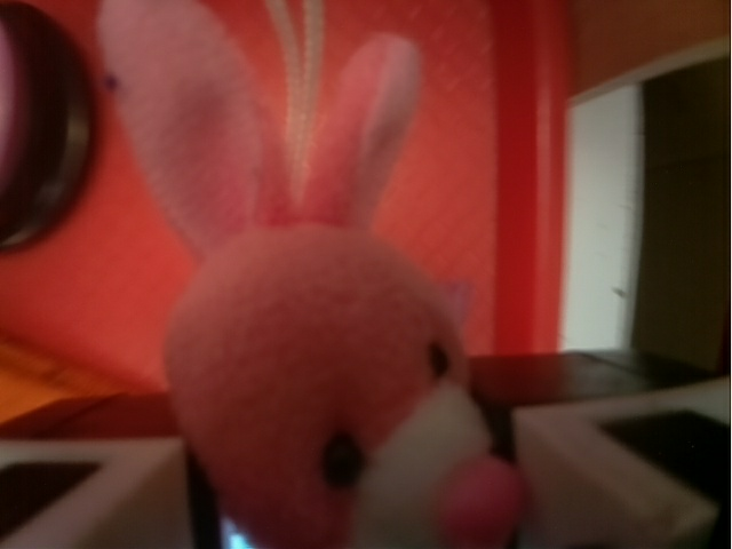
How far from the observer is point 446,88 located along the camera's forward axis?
123 mm

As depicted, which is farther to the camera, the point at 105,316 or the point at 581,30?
the point at 105,316

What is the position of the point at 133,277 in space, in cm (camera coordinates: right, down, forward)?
(-7.4, -0.1, 12.7)

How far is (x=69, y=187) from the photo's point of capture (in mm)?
114

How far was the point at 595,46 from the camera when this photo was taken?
9.8 cm

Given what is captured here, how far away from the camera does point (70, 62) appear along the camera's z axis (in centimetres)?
10.2

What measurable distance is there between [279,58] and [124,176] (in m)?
0.064

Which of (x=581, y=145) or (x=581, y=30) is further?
(x=581, y=145)

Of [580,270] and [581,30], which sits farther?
[580,270]

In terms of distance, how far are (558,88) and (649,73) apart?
2.4 cm

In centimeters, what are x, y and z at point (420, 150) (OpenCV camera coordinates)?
(2.4, -4.3, 12.5)

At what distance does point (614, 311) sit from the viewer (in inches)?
5.61

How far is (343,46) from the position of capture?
0.118 metres

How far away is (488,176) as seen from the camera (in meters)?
0.128

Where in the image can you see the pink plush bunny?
[333,390]

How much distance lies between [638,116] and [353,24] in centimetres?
10.9

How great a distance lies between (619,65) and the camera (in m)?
0.092

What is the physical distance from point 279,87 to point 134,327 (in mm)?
95
